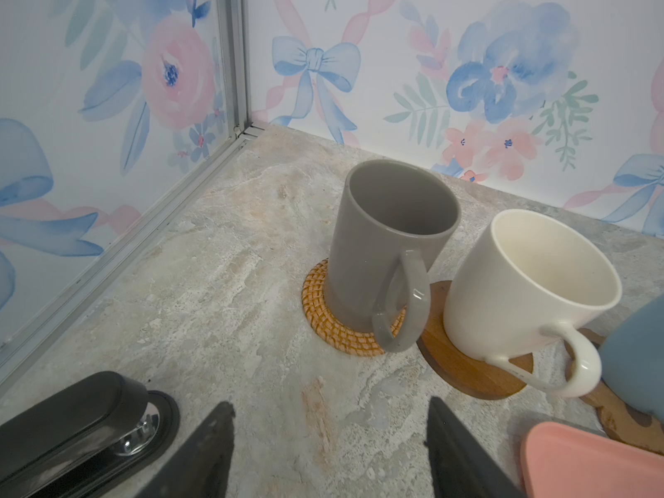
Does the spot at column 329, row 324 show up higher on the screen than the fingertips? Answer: yes
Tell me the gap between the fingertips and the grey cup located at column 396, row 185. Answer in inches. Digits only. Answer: 6.5
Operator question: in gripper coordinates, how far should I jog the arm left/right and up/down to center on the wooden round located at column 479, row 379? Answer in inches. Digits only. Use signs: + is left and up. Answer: [-4.9, -3.9]
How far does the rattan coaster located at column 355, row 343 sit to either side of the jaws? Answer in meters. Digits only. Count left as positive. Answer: -0.024
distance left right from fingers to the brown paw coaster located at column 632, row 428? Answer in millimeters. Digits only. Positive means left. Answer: -246
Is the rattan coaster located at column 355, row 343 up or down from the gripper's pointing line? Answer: down
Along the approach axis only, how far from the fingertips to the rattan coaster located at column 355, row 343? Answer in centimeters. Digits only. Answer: 11.6
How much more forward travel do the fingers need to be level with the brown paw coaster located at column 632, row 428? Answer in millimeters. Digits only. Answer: 78
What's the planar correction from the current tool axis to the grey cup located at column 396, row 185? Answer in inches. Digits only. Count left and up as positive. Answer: [-2.1, 1.3]
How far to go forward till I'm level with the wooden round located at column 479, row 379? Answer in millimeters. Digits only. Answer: 96
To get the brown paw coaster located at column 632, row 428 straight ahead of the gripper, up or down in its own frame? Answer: down
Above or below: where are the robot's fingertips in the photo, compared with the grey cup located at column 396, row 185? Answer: below
